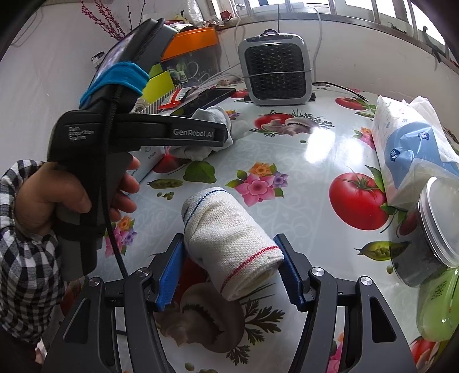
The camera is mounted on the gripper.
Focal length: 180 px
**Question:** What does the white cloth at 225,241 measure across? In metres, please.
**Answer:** Approximately 0.045 metres

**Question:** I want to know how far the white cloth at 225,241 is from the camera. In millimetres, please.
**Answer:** Approximately 94 millimetres

